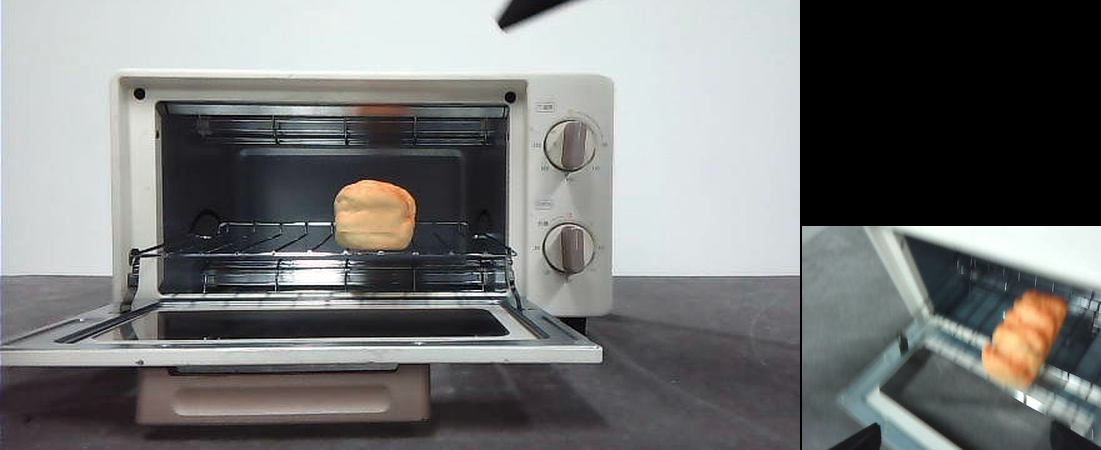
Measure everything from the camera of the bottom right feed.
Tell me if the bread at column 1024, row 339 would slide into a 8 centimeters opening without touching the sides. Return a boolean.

True

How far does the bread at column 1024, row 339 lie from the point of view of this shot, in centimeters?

About 26.3 centimeters

